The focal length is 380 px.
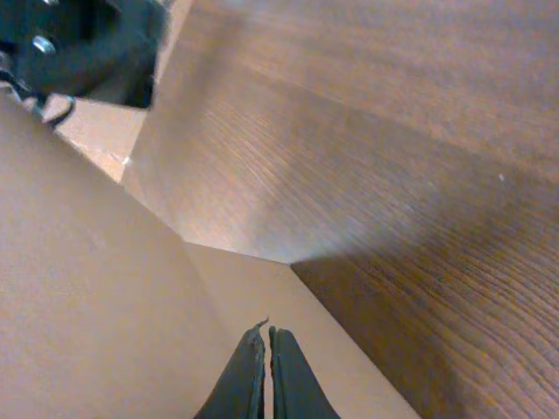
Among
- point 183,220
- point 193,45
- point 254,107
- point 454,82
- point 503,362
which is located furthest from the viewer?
point 193,45

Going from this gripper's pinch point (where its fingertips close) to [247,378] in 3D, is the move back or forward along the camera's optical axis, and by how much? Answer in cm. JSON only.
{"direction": "back", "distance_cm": 2.7}

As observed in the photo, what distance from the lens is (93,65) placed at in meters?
0.17

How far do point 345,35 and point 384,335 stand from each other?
0.817 ft

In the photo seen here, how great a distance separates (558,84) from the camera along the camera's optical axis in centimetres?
18.8

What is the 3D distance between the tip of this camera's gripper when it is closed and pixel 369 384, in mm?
135

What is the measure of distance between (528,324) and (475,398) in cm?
4.4

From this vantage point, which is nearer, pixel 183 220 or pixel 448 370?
pixel 448 370

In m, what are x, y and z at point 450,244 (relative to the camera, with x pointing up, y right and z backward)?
(-0.020, 0.094, -0.211)

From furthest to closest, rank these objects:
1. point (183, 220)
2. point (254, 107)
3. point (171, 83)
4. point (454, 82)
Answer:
point (171, 83), point (183, 220), point (254, 107), point (454, 82)

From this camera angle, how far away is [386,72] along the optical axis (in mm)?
281

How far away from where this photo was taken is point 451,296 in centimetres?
20.4

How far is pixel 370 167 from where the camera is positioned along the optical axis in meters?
0.27

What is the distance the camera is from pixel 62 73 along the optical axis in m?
0.17

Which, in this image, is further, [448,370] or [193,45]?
[193,45]

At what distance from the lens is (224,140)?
467 millimetres

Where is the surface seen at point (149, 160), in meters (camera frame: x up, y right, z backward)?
(0.092, -0.240, -0.691)

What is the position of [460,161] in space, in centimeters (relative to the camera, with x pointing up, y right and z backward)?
(2.8, 10.3, -21.8)

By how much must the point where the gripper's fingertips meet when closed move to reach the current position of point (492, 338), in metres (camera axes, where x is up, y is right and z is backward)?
(-0.028, 0.105, -0.089)

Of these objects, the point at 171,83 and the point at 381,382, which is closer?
the point at 381,382

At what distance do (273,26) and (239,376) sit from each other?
442 millimetres

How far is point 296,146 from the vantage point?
1.131 ft

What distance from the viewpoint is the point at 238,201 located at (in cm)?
40.2

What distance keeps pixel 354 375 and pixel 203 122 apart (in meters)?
0.42

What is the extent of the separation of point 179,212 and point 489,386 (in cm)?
42.1

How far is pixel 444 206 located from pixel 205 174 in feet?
1.08

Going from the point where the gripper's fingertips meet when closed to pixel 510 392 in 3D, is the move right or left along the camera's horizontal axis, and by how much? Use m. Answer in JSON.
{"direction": "right", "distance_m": 0.107}
